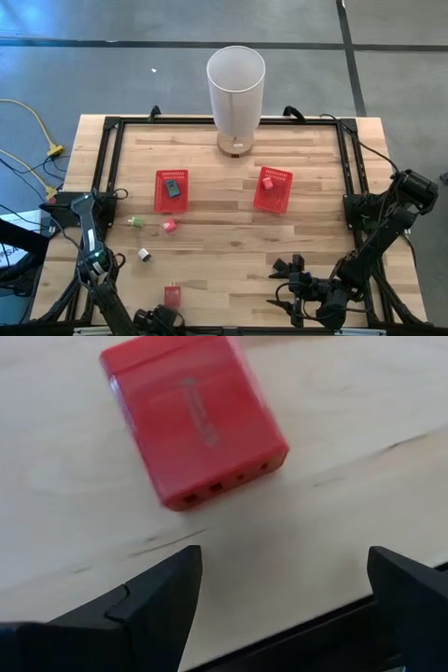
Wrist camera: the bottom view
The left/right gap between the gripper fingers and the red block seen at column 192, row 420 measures 1.2 inches left.
